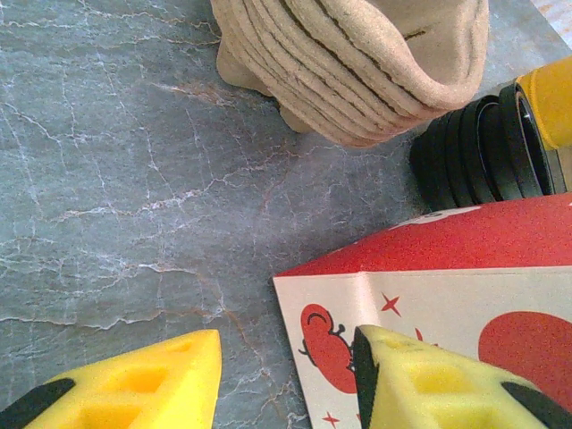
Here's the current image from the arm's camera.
How far from the camera would you say the surface at 130,297 is (m)? 0.136 m
the surface at 437,380 further from lens than the surface at 256,172
Return a boolean. False
how far away is the surface at 130,297 from the surface at 380,91
Report lengths in m. 0.120 m
Where along the depth axis is the surface at 380,91, counting from the camera (m)? 0.120 m
Which one is less deep in the scene, the surface at 187,369 or the surface at 346,281? The surface at 187,369
From where this photo was taken, how far away is the surface at 276,150 (m)? 0.187 m
